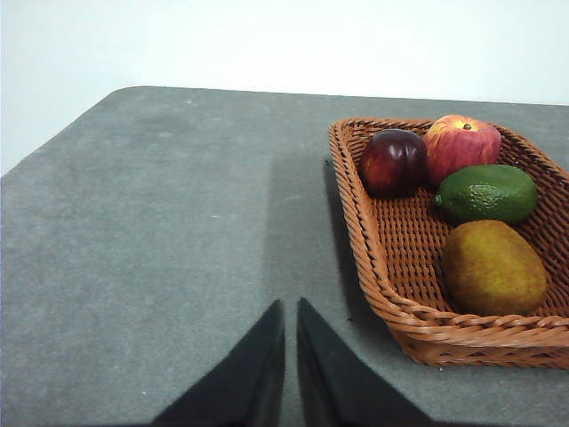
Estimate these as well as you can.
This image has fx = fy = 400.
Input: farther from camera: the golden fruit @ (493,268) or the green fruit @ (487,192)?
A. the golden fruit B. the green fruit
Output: B. the green fruit
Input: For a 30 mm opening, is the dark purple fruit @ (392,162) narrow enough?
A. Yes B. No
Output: B. No
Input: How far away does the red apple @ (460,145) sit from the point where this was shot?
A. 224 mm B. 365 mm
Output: B. 365 mm
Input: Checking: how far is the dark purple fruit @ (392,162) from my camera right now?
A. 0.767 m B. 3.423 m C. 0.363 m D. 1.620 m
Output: C. 0.363 m
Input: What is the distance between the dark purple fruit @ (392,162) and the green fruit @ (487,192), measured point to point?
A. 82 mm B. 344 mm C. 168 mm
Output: A. 82 mm
